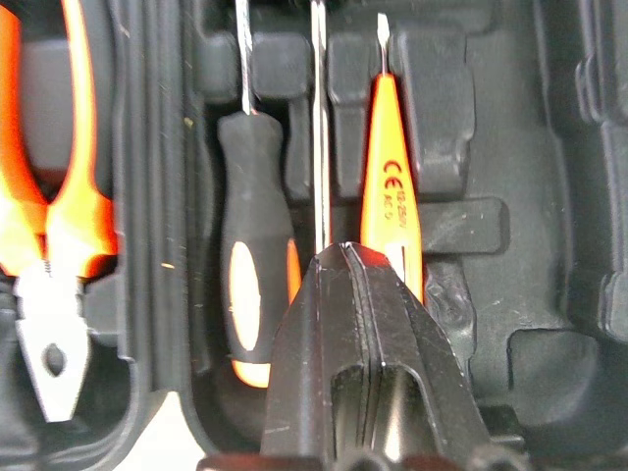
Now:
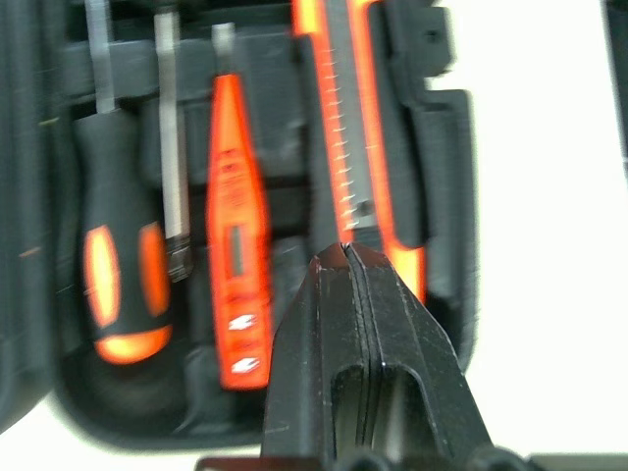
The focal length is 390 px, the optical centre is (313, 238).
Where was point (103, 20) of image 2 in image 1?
[246, 10]
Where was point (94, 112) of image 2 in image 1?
[235, 113]
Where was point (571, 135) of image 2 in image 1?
out of view
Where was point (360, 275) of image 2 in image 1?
on the gripper
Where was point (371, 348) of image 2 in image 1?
on the gripper
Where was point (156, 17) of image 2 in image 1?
[307, 8]
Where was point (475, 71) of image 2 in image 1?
out of view
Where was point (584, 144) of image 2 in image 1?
out of view
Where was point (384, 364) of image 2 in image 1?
on the gripper
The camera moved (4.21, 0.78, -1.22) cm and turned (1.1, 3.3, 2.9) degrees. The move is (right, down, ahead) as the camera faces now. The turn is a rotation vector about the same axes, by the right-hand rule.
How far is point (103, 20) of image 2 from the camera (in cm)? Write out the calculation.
Match in image 1: (246, 10)
Lens distortion: small
Corrected for the turn = (246, 10) rotated by (-1.1, -3.3, -2.9) degrees = (212, 21)
Shift in x = 212 - 103 = 109 px
Pixels from centre = 212 - 313 = -101 px
Depth = (focal length × move right - pixels from centre × move ahead) / shift = (390 × 4.21 - (-101) × (-1.22)) / 109 = (1641.9 - 123.22) / 109 = 1518.68 / 109 = 13.9 cm
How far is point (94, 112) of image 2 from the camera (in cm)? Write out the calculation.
Match in image 1: (235, 113)
Lens distortion: small
Corrected for the turn = (235, 113) rotated by (-1.1, -3.3, -2.9) degrees = (206, 124)
Shift in x = 206 - 94 = 112 px
Pixels from centre = 206 - 313 = -107 px
Depth = (focal length × move right - pixels from centre × move ahead) / shift = (390 × 4.21 - (-107) × (-1.22)) / 112 = (1641.9 - 130.54) / 112 = 1511.36 / 112 = 13.5 cm
